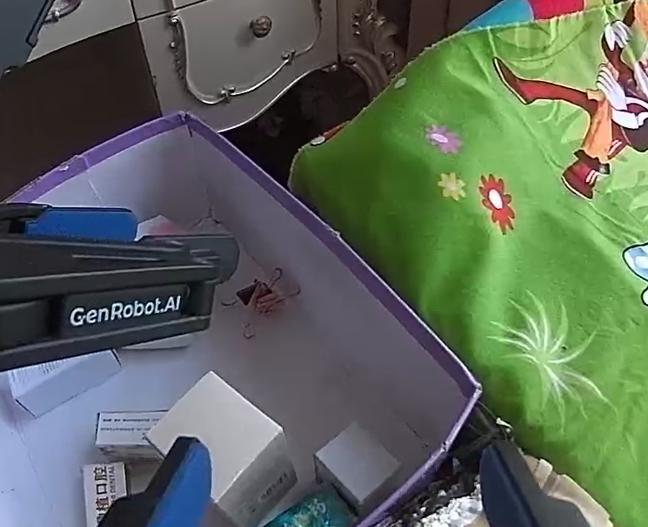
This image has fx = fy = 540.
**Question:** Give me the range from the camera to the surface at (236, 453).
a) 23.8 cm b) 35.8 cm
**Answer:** a) 23.8 cm

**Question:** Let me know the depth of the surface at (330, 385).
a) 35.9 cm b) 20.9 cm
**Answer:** a) 35.9 cm

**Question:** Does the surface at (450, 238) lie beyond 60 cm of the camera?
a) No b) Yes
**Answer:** a) No

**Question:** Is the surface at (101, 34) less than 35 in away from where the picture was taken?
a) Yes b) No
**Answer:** a) Yes

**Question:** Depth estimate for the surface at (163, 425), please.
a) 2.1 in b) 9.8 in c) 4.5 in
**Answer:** b) 9.8 in

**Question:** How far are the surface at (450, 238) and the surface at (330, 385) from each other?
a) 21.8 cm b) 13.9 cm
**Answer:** b) 13.9 cm

